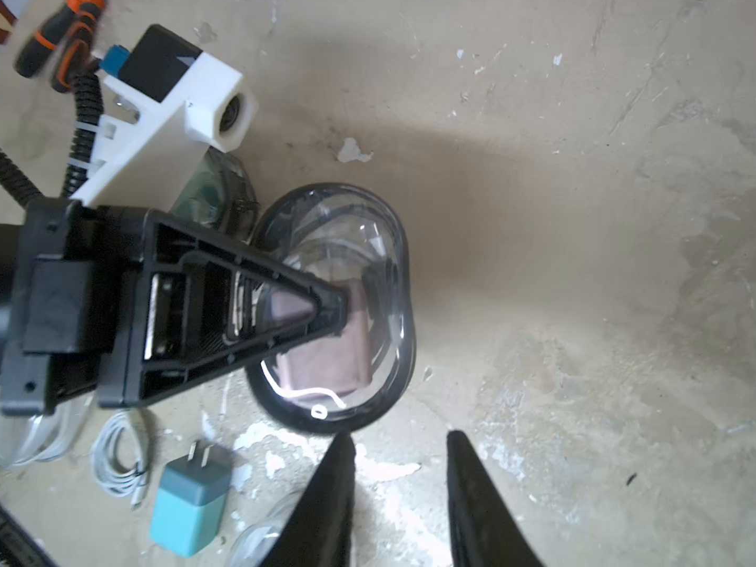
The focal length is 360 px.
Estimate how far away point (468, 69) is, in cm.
27.3
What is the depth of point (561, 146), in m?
0.241
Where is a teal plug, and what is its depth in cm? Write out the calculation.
Pixel: (194, 489)
Edge pixels: (158, 490), (223, 507)
Apparent span = √((223 - 158)² + (507 - 490)²) = 67 px
Actual span ≈ 4.5 cm
Depth = focal length × actual span / apparent span = 360 × 4.5 / 67 = 24.2 cm
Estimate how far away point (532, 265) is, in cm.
23.1
